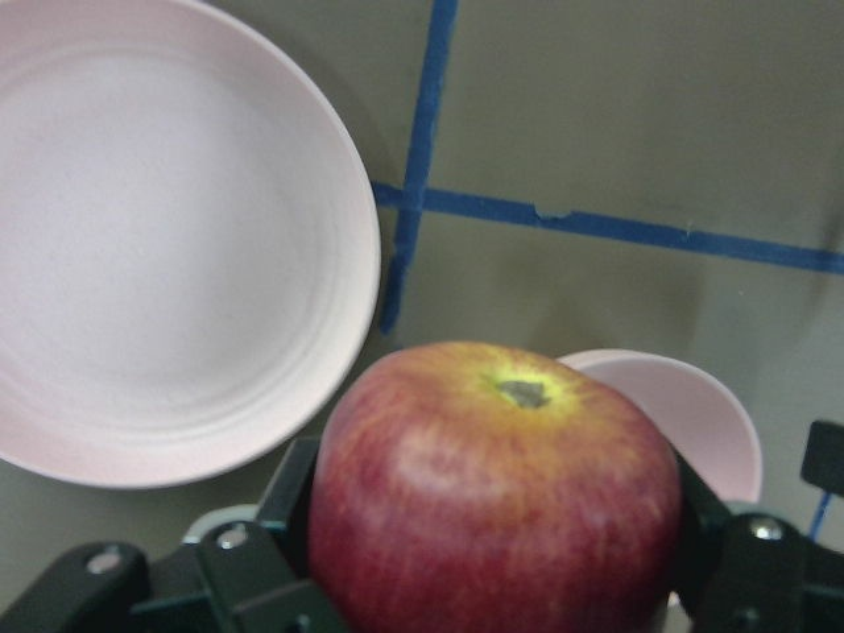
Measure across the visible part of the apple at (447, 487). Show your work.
Real size: about 7.1 cm
Edge pixels: (313, 487), (679, 487)
Size in the image = 679 - 313 = 366 px
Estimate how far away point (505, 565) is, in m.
0.102
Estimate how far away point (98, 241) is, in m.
0.257
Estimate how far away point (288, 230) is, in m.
0.264
